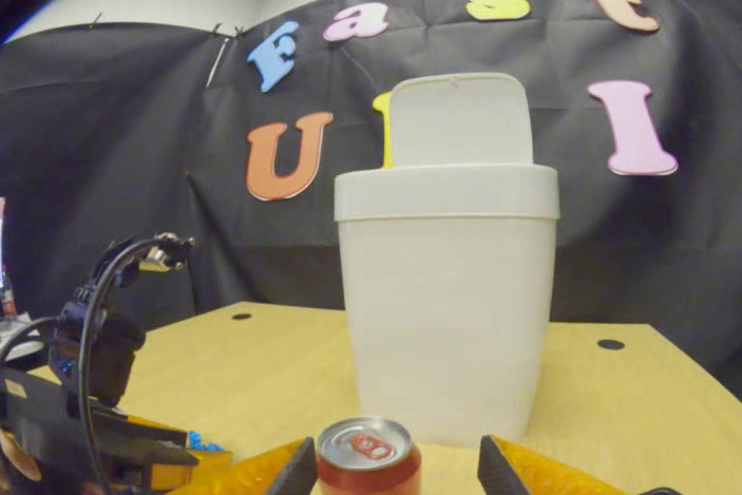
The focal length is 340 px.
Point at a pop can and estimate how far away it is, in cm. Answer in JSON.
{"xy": [367, 456], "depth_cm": 16.4}
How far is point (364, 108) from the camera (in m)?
0.776
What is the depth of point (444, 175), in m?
0.241
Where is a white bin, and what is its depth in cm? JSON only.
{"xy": [446, 224], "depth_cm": 25.2}
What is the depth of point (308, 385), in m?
0.457
